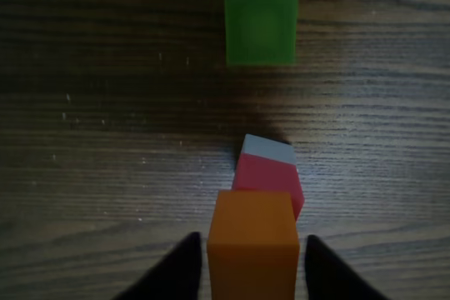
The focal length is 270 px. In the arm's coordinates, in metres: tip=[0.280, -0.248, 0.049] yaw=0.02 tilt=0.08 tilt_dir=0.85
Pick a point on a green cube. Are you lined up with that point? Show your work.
Green cube: at (260, 20)
Spot straight below the gripper: (250, 250)
Error right in the image ≈ 0.004 m
Error up in the image ≈ 0.076 m
Image right, in the arm's axes = (cos(yaw), sin(yaw)) = (cos(0.02), sin(0.02)) = (1.000, 0.020)
Image up, in the arm's axes = (-sin(yaw), cos(yaw)) = (-0.020, 1.000)
Move = error right * image right + error up * image up = 0.004 * (1.000, 0.020) + 0.076 * (-0.020, 1.000) = (0.002, 0.076) m
New position = tip + move = (0.280, -0.248) + (0.002, 0.076) = (0.282, -0.172) m
Length of the move = sqrt(0.002^2 + 0.076^2) = 0.076 m
Lined up (within 0.02 m)? 0.076 >= 0.02, so no
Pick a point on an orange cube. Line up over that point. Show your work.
Orange cube: at (252, 241)
Spot straight below the gripper: (250, 250)
Error right in the image ≈ 0.001 m
Error up in the image ≈ 0.017 m
Image right, in the arm's axes = (cos(yaw), sin(yaw)) = (cos(0.02), sin(0.02)) = (1.000, 0.020)
Image up, in the arm's axes = (-sin(yaw), cos(yaw)) = (-0.020, 1.000)
Move = error right * image right + error up * image up = 0.001 * (1.000, 0.020) + 0.017 * (-0.020, 1.000) = (0.001, 0.017) m
New position = tip + move = (0.280, -0.248) + (0.001, 0.017) = (0.281, -0.231) m
Length of the move = sqrt(0.001^2 + 0.017^2) = 0.017 m
Lined up before moving (within 0.02 m)? 0.017 < 0.02, so yes
